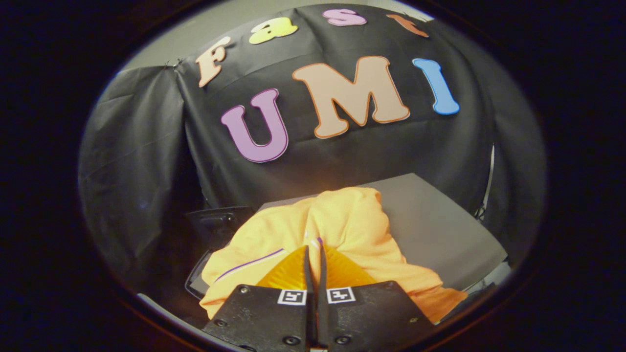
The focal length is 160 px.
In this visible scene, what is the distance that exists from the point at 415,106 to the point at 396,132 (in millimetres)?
137

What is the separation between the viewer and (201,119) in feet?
1.87

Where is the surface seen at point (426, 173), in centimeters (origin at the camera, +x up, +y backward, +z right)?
(3.7, -50.5, 41.2)

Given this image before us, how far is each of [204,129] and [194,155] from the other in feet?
0.50

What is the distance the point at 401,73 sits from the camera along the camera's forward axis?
36.6cm

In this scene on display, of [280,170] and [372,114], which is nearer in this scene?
[372,114]

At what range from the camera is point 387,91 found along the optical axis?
40.1 centimetres

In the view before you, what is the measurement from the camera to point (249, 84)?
0.46m

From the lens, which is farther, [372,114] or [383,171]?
[383,171]

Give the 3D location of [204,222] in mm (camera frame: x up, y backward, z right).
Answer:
(-163, -448, -397)

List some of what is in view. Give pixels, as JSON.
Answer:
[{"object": "orange garment", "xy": [342, 220]}, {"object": "flat grey panel", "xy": [439, 230]}]

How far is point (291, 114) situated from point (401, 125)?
1.226 ft

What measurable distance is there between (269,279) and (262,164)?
1.970ft

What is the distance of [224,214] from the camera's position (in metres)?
0.42

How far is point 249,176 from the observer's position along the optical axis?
2.181 feet

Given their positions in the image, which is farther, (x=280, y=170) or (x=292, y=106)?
(x=280, y=170)

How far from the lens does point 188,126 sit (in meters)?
0.55

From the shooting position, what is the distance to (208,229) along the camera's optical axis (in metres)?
0.47
